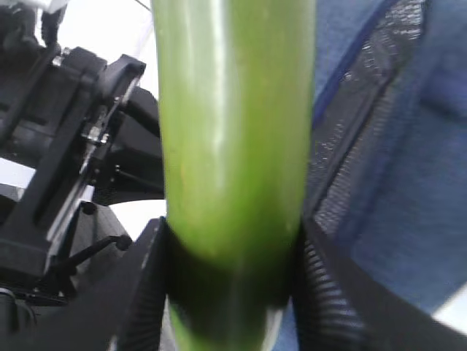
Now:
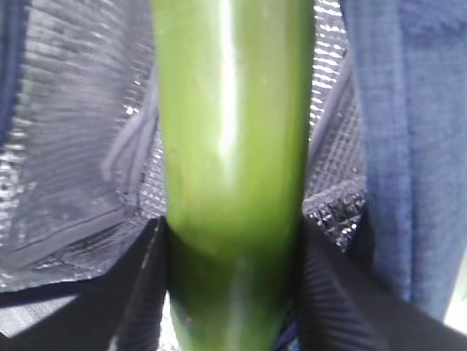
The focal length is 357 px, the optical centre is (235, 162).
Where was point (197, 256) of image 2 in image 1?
moved
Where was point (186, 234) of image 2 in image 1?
moved
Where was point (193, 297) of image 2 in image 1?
moved
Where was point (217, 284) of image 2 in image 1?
moved
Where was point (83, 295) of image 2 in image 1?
on the gripper
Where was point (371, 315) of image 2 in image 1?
on the gripper
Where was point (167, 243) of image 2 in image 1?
on the gripper
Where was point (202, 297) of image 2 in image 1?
moved
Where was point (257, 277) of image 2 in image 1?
moved
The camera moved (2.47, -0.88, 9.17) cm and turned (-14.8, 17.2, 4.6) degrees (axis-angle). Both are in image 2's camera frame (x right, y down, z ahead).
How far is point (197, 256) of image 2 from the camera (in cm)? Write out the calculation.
Same point in image 1: it moved, so can't triangulate
Depth ≈ 9.7 cm
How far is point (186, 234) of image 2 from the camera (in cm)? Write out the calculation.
Same point in image 1: it moved, so can't triangulate
Depth ≈ 9.7 cm
